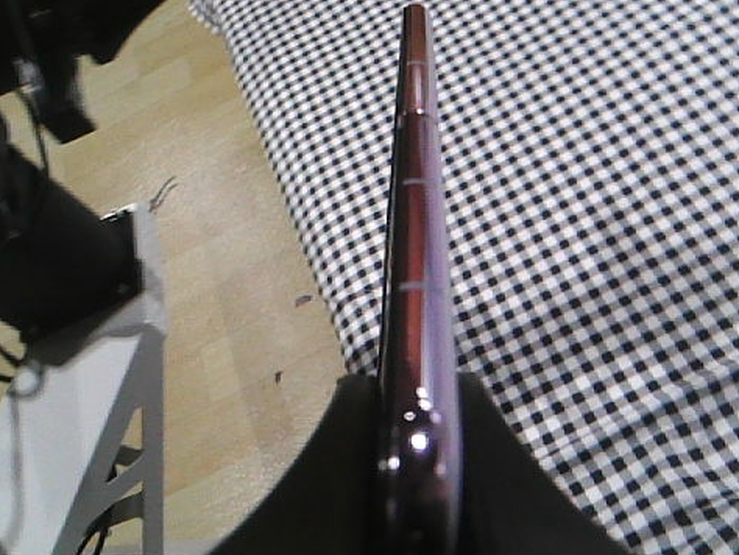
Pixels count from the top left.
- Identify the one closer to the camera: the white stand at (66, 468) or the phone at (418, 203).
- the phone
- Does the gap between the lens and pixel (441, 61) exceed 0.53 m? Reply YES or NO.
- YES
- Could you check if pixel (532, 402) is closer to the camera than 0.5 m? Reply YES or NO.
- NO
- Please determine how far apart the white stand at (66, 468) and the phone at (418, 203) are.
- 0.461 m
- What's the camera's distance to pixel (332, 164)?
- 0.928 m
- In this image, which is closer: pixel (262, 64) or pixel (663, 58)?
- pixel (663, 58)
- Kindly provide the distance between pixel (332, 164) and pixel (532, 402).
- 0.391 m
